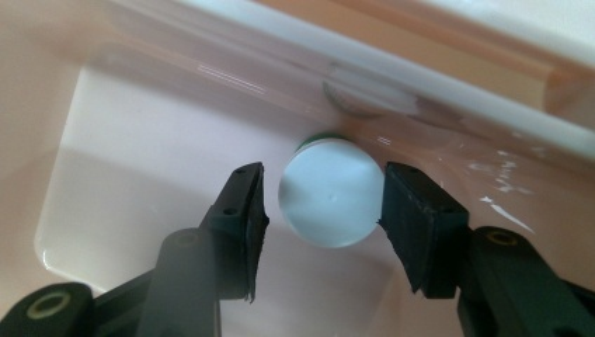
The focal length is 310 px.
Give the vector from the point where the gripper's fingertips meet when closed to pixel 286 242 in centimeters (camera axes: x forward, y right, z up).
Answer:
(6.2, -1.5, -3.6)

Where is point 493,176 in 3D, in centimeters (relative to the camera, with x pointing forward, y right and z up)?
(16.4, 10.6, -0.4)

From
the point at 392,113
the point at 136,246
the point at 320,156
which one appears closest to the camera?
the point at 320,156

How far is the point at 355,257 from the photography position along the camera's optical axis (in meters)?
0.174

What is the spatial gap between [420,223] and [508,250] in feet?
0.062

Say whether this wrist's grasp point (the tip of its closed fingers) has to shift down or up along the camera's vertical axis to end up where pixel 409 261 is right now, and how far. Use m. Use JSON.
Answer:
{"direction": "down", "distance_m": 0.019}

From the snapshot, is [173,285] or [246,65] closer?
[173,285]

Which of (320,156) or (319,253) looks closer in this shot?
(320,156)

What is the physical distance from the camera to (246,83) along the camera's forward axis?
16.4 centimetres

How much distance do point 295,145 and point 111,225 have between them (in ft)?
0.391

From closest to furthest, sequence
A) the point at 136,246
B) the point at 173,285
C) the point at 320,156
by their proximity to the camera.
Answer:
the point at 173,285, the point at 320,156, the point at 136,246

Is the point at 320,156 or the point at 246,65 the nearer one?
the point at 320,156

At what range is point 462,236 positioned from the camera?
72 millimetres

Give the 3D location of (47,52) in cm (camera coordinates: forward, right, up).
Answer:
(15.4, -12.7, 5.9)

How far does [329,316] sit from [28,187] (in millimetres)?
185

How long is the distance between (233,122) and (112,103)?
0.228 ft

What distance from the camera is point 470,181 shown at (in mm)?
165

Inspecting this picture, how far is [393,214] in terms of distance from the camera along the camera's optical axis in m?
0.091

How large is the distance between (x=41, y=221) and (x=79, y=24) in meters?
0.116

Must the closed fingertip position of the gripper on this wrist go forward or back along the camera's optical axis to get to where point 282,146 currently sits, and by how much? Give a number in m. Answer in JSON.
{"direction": "forward", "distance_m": 0.056}

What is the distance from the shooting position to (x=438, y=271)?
0.073 metres

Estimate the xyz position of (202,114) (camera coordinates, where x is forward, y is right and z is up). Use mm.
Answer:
(168, -52, 30)

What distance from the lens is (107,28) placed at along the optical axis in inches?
6.48

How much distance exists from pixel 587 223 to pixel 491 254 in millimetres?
156

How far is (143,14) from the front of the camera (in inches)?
6.33

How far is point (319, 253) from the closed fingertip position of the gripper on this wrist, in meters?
0.075

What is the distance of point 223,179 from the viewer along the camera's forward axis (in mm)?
172
